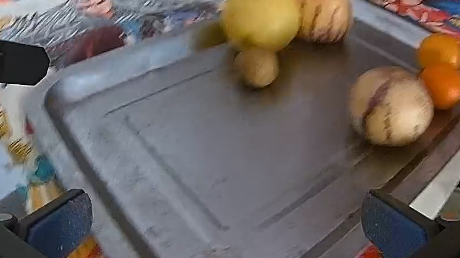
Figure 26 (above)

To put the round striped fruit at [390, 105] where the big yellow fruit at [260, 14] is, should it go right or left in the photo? left
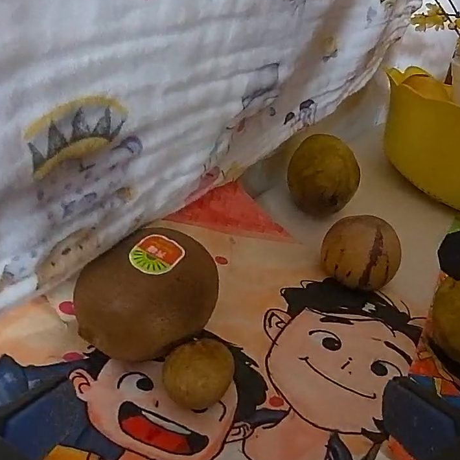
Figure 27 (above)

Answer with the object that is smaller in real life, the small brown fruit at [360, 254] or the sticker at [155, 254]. sticker
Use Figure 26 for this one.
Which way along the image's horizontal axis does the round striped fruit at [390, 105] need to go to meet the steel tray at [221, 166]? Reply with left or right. left
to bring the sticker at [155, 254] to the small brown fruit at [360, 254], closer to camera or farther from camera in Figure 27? farther
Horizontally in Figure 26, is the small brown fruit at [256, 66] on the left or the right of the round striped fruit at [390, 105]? left
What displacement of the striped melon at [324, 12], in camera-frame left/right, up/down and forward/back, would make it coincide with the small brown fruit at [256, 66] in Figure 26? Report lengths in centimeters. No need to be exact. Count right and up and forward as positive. (-5, -4, -3)
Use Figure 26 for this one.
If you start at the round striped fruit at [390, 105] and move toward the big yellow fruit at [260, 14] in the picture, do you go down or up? up
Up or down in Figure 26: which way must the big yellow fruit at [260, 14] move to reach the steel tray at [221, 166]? down
